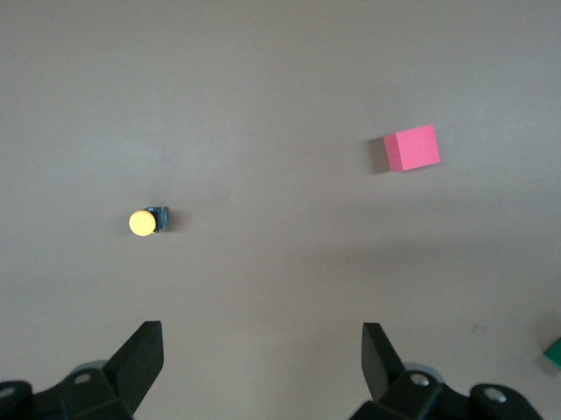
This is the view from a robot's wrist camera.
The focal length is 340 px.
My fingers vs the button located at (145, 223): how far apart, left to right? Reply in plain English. Compared with the fingertips, the button located at (145, 223) sits off to the side by 7.6 in to the left.
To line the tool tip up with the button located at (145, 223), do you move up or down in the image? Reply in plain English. To point straight at the button located at (145, 223), the robot's hand shifts in its camera picture up.
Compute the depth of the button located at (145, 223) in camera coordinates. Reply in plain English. In camera coordinates, the button located at (145, 223) has a depth of 19.8 in.
